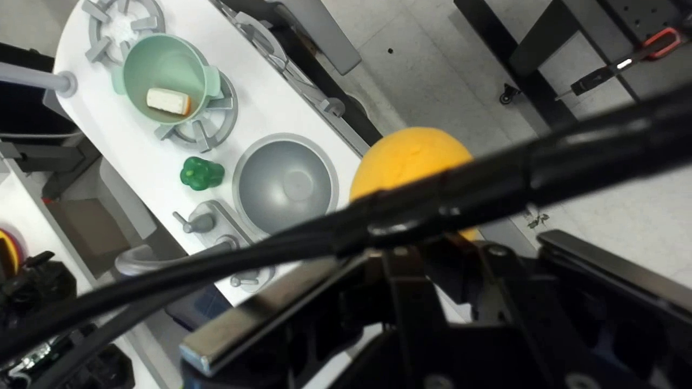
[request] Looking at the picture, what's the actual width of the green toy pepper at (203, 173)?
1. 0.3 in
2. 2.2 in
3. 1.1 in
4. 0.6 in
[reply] 2
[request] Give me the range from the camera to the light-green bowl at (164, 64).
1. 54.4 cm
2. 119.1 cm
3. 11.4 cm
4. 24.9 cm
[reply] 1
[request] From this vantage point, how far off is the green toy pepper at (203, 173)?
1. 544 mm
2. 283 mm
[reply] 1
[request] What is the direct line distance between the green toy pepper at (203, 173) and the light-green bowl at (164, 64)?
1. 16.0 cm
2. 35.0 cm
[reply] 1
